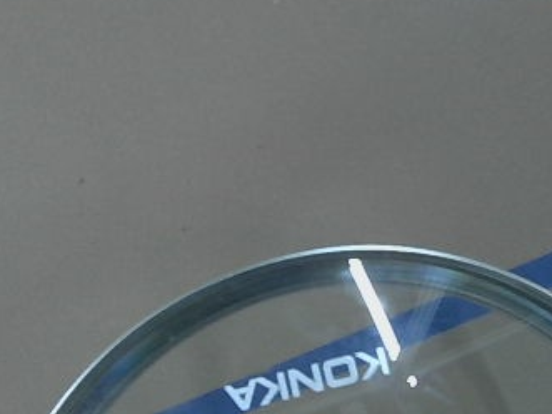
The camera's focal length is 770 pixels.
Q: Report the depth value at the spot at (89, 67). Reply in plain English.
A: Close to 26.0cm.
Q: Report the depth value at the spot at (4, 184). Reply in plain English.
A: Looks like 25.8cm.
Q: Estimate the distance between the camera and the spot at (334, 70). Reply in plain English.
A: Close to 24.9cm.
